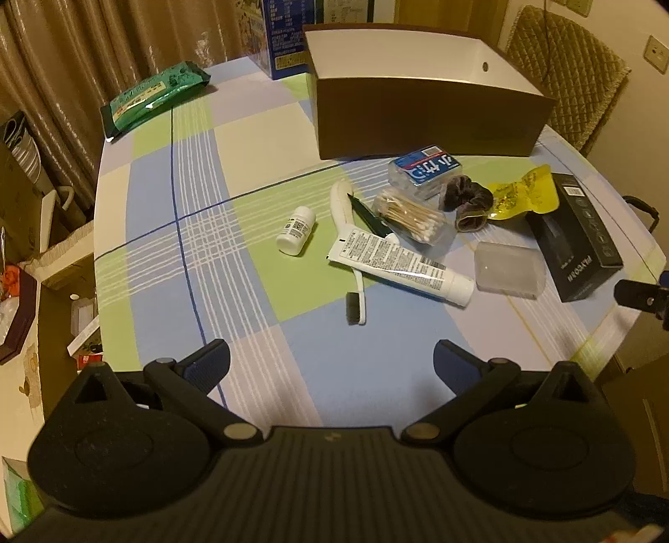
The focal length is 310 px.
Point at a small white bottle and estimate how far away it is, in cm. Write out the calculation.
Position in the image: (295, 231)
Opposite edges: (283, 252), (310, 209)
Apparent span = sqrt((310 - 283)**2 + (252 - 209)**2) = 51 px
Real span ~ 5.3 cm
Depth = focal length * real span / apparent span = 310 * 5.3 / 51 = 32.2 cm
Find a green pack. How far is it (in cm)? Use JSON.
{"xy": [153, 97], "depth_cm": 42.6}
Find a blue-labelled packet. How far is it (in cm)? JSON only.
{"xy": [425, 168], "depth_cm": 33.0}
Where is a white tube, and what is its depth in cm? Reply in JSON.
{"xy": [401, 264], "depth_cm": 28.4}
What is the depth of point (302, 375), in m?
0.255
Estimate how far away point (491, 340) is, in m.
0.266
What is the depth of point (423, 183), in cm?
32.4
